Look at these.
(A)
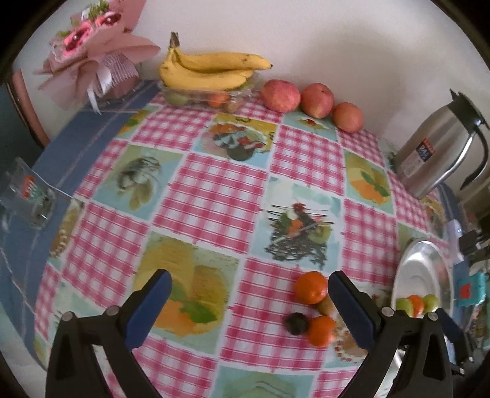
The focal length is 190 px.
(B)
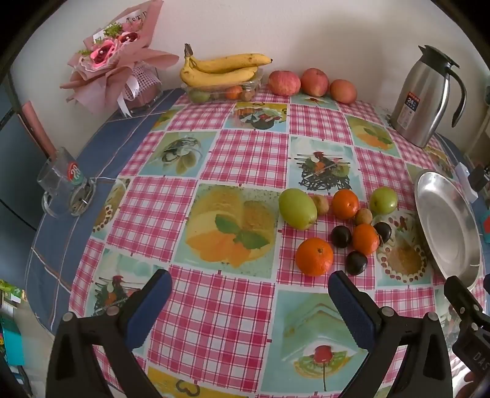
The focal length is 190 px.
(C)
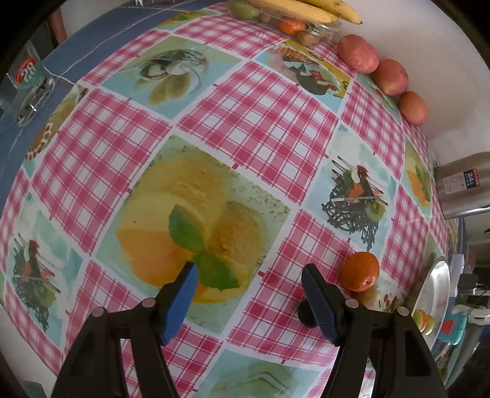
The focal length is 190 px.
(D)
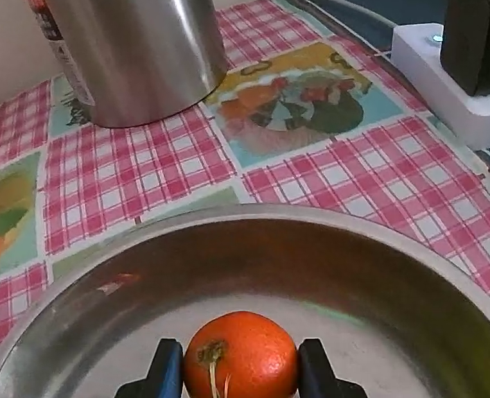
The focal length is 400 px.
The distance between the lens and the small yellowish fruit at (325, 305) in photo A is 0.177 m.
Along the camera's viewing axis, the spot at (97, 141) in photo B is 0.367 m out.
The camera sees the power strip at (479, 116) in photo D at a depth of 0.197 m.
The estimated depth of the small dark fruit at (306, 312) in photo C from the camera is 0.128 m.
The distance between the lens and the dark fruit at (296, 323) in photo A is 0.167 m.
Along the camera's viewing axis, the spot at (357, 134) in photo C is 0.182 m out.
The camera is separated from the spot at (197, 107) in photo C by 0.140 m.
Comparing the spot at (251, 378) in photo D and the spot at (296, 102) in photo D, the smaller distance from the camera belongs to the spot at (251, 378) in photo D.
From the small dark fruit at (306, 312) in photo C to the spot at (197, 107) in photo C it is 0.193 m.
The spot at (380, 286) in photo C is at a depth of 0.168 m.
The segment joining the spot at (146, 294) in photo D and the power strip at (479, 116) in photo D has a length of 0.205 m.
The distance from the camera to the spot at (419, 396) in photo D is 0.130 m.
